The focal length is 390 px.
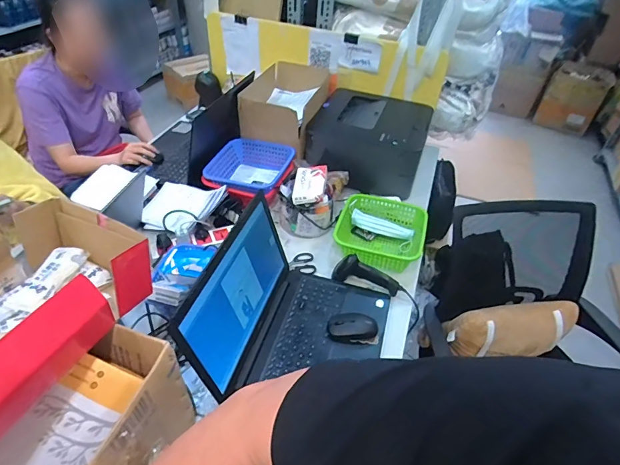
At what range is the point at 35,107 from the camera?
50.69 inches

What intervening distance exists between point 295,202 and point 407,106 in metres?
0.57

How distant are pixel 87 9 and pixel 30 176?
62.6 cm

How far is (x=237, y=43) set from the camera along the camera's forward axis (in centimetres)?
145.1

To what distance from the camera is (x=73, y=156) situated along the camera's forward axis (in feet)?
4.21

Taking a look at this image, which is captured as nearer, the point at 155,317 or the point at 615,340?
the point at 155,317

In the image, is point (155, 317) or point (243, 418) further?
point (155, 317)

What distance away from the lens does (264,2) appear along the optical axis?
1.40 metres

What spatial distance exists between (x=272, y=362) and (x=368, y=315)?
234 mm

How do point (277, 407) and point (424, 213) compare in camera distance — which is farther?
point (424, 213)

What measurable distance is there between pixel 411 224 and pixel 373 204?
0.402ft

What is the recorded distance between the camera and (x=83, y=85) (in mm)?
1374

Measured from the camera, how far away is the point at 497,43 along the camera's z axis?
4.258ft

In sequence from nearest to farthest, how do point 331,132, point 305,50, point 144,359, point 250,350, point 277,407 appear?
point 277,407
point 144,359
point 250,350
point 331,132
point 305,50

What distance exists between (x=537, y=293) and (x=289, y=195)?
31.99 inches

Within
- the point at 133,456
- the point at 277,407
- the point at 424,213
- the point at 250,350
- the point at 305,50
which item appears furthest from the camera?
the point at 305,50

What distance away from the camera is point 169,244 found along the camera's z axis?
989 millimetres

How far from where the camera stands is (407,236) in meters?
1.08

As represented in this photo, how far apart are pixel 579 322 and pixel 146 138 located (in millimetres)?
1702

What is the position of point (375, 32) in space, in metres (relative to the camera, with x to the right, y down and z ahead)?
(0.219, -0.667, 1.319)

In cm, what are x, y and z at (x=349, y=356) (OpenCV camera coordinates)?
(8.2, 25.6, 81.9)

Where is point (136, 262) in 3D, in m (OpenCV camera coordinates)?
(-0.243, 0.042, 0.552)

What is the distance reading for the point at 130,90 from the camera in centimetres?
155.4
